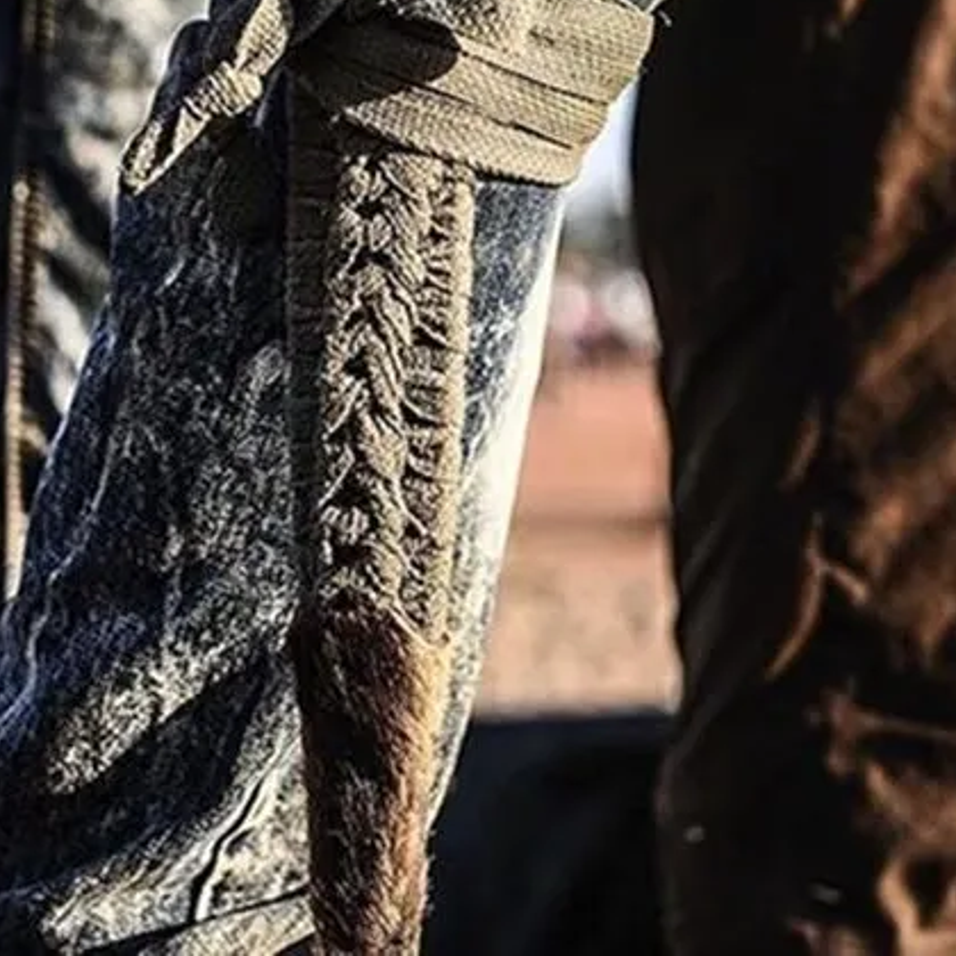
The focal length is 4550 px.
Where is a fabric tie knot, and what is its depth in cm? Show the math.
Pixel: (404, 44)
Edge pixels: (185, 39), (645, 48)
Span in pixels = √((645 − 185)² + (48 − 39)²) = 460 px
Real span ≈ 14.3 cm
Depth = focal length × real span / span in pixels = 4550 × 14.3 / 460 = 141.4 cm
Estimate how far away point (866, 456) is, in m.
1.971
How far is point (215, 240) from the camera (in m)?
1.488
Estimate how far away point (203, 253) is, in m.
1.490
